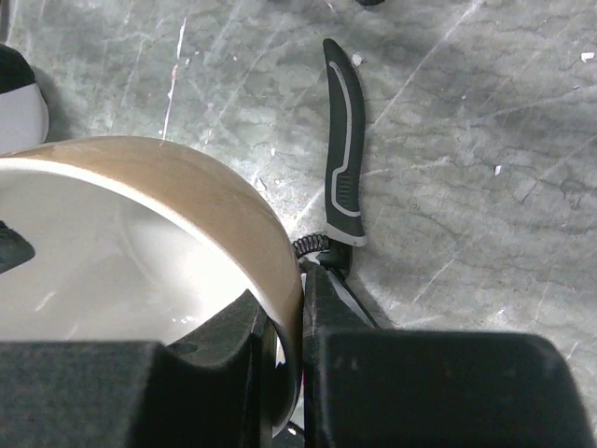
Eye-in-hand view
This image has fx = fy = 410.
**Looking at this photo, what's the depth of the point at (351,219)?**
around 20.9 centimeters

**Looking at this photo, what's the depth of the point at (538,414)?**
around 3.0 centimeters

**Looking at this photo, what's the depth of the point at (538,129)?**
around 17.0 centimeters

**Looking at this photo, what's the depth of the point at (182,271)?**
around 16.8 centimeters

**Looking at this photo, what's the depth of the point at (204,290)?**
around 16.9 centimeters

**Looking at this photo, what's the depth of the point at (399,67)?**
around 19.3 centimeters

